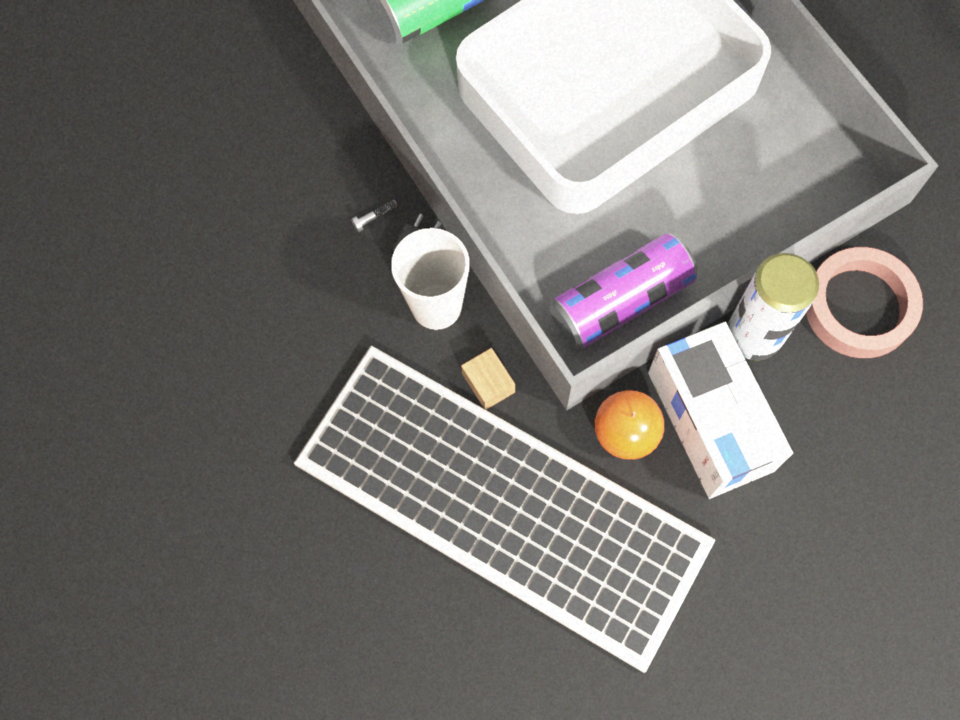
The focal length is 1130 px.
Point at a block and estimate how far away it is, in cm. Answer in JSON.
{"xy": [488, 379], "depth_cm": 103.1}
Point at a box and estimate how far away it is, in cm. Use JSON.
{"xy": [718, 410], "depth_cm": 97.0}
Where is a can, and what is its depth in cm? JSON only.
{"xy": [773, 305], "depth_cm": 93.6}
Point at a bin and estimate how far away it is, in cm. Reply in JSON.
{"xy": [606, 86], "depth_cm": 114.8}
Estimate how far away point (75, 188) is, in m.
1.128
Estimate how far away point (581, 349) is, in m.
1.062
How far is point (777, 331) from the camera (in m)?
0.980
